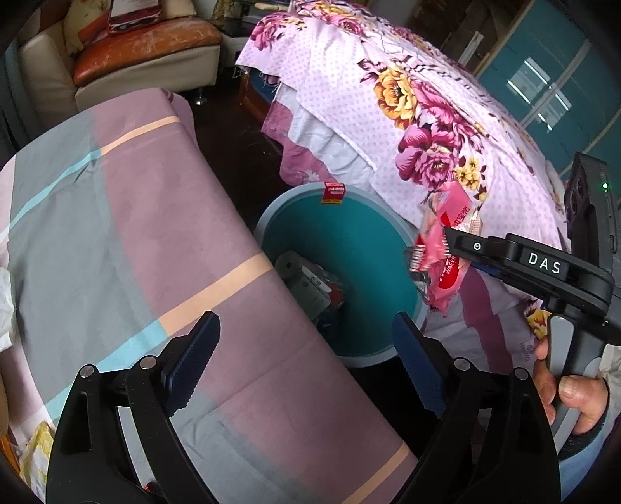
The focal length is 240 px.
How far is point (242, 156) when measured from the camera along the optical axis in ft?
2.950

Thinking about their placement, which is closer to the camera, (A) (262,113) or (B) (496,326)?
(B) (496,326)

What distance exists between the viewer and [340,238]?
1.312ft

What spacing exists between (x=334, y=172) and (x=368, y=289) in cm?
26.6

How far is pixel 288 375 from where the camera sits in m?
0.150

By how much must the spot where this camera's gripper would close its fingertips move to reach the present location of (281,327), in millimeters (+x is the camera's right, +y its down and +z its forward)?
(-16, 18, 33)

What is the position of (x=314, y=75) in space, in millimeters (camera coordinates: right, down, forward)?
(22, -350, 375)

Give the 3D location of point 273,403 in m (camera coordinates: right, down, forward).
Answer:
(-0.021, 0.104, 0.139)

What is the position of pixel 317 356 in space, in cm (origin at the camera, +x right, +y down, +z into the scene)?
(1.0, 7.6, 16.2)

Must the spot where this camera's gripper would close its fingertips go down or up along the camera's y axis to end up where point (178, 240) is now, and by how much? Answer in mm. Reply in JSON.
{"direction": "up", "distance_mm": 44}

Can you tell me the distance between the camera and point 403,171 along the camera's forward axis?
34.4cm

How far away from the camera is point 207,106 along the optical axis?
97.3cm

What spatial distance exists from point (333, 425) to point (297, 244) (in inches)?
12.06

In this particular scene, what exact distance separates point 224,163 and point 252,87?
33.6 centimetres

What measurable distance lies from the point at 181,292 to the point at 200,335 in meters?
0.077

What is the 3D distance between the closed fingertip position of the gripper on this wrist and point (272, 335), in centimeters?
4.3

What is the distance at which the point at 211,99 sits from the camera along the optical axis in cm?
100.0

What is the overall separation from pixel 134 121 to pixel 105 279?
199mm

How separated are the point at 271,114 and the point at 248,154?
15.07 inches

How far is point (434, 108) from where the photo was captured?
0.951 feet

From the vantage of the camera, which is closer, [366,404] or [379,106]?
[366,404]

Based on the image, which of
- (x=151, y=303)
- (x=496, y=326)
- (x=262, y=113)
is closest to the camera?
(x=151, y=303)

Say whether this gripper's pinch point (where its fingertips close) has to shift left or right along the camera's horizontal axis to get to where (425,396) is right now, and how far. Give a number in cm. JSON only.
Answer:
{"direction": "right", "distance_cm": 4.6}

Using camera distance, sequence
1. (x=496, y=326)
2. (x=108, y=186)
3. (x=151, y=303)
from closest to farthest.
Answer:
(x=151, y=303) < (x=108, y=186) < (x=496, y=326)

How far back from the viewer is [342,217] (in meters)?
0.361

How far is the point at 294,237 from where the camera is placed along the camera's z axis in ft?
1.254

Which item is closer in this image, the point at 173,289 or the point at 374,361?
the point at 173,289
